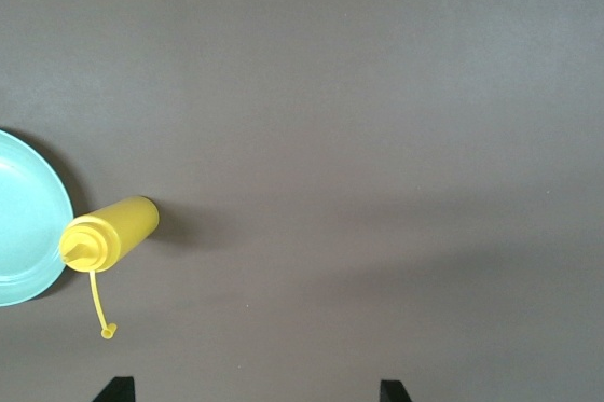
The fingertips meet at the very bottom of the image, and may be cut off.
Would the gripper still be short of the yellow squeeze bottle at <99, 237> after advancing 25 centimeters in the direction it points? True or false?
false
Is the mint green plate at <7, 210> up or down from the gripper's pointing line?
up
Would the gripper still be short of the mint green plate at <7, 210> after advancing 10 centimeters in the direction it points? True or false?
true
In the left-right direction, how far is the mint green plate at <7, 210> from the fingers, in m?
left by 0.297 meters
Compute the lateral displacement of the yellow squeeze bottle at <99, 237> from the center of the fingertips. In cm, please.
left by 13.4 centimeters
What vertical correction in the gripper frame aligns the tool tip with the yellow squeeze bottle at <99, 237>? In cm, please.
up by 4.0 centimeters
